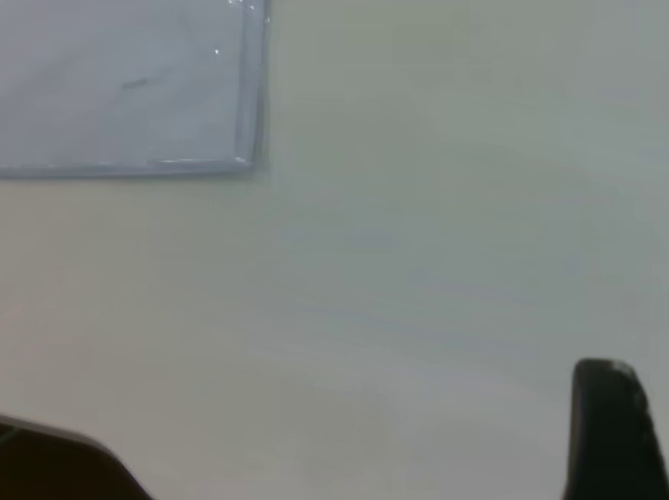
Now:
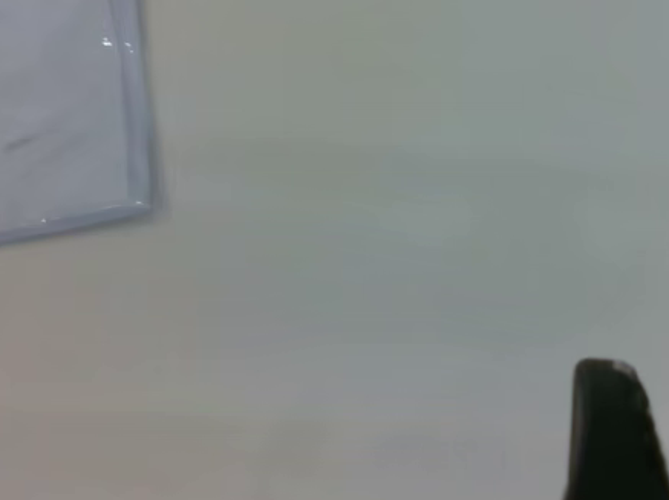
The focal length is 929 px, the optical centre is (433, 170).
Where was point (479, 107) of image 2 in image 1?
[584, 120]
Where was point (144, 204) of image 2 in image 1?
[245, 160]
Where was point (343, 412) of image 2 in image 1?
[408, 395]
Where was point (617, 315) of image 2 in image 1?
out of view
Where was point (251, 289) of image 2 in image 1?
[336, 260]
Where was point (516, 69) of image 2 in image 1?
[626, 88]
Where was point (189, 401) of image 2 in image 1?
[261, 357]
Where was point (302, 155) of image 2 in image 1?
[403, 138]
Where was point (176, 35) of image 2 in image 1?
[299, 4]
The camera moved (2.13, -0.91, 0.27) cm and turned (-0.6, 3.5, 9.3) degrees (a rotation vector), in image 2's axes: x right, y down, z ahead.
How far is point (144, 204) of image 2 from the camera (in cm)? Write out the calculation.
In image 1: (245, 160)
Lens distortion: small
Without the rotation = (245, 160) rotated by (0.6, -3.5, -9.3) degrees = (185, 186)
Disparity in x = 185 - 144 = 41 px
Pixels from centre = 185 - 433 = -248 px
Depth = (focal length · move right - pixels from centre · move ahead) / disparity = (929 · 2.13 - (-248) · 0.27) / 41 = (1978.77 - (-66.96)) / 41 = 2045.73 / 41 = 49.9 cm
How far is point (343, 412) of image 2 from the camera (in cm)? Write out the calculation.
In image 1: (408, 395)
Lens distortion: small
Without the rotation = (408, 395) rotated by (0.6, -3.5, -9.3) degrees = (387, 391)
Disparity in x = 387 - 343 = 44 px
Pixels from centre = 387 - 433 = -46 px
Depth = (focal length · move right - pixels from centre · move ahead) / disparity = (929 · 2.13 - (-46) · 0.27) / 44 = (1978.77 - (-12.42)) / 44 = 1991.19 / 44 = 45.3 cm
